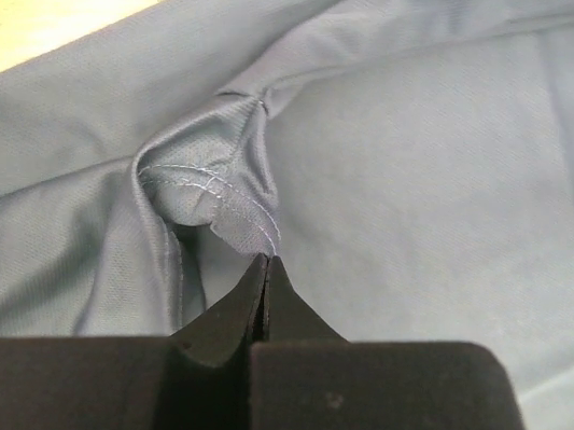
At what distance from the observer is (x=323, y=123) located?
0.182 meters

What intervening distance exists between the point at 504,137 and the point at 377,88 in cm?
6.9

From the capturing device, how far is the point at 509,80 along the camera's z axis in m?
0.192

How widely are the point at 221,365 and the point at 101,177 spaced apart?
0.483 ft

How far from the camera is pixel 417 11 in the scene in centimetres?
16.5

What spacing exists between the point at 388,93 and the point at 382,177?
0.123 ft

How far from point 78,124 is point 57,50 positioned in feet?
0.094

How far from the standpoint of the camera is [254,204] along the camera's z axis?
169 millimetres

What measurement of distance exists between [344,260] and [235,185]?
0.069 metres

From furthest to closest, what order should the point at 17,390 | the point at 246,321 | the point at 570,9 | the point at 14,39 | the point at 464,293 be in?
the point at 464,293, the point at 570,9, the point at 14,39, the point at 246,321, the point at 17,390

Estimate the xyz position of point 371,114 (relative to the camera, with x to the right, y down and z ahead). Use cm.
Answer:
(3.7, -4.4, 18.5)

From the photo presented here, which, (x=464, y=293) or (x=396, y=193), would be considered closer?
(x=396, y=193)

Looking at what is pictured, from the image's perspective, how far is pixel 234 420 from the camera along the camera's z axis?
0.181 ft

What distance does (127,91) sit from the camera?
0.539ft

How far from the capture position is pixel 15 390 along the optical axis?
0.031m

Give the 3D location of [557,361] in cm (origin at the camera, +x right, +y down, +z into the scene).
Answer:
(15.6, 8.5, 24.2)

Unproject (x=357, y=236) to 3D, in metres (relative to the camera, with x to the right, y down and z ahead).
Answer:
(0.033, 0.010, 0.201)

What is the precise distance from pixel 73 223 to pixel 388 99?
142 millimetres

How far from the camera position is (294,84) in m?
0.172

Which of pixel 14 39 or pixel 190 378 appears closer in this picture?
pixel 190 378

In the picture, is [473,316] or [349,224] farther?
[473,316]

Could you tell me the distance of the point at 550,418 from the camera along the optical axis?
0.254 m

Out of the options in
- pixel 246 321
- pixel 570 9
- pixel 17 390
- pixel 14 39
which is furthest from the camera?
pixel 570 9
